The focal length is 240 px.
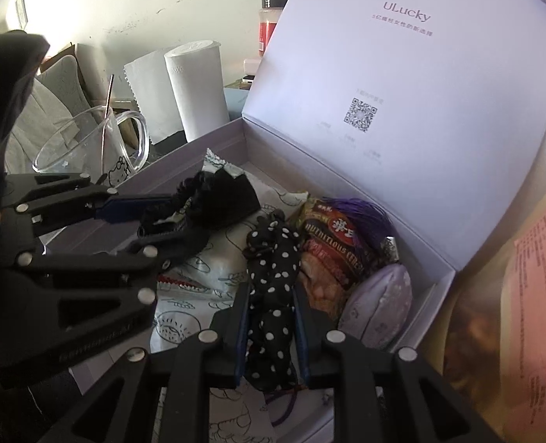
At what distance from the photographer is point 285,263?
0.12 meters

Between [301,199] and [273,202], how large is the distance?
2.4 cm

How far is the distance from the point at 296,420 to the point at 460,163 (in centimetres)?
18.7

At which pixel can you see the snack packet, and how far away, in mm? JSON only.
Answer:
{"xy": [330, 254], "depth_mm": 141}

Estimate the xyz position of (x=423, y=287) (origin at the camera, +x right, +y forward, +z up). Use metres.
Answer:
(0.103, 0.137, -0.045)

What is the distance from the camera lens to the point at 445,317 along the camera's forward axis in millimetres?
107

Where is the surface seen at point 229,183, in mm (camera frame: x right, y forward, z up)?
(-26, 140, 23)

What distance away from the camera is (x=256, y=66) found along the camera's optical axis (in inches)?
12.92

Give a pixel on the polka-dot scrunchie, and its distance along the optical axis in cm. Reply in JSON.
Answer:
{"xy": [271, 289], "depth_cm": 11.0}

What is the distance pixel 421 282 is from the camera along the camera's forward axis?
0.14 metres

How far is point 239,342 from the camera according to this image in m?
0.08

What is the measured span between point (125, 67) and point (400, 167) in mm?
286

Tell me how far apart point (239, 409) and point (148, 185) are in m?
0.18

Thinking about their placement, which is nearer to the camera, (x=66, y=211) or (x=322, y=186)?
(x=66, y=211)

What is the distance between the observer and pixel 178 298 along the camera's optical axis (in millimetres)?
131

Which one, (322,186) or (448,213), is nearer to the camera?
(448,213)

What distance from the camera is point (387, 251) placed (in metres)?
0.15

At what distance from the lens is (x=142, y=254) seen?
0.306 ft

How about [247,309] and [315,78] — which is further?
[315,78]
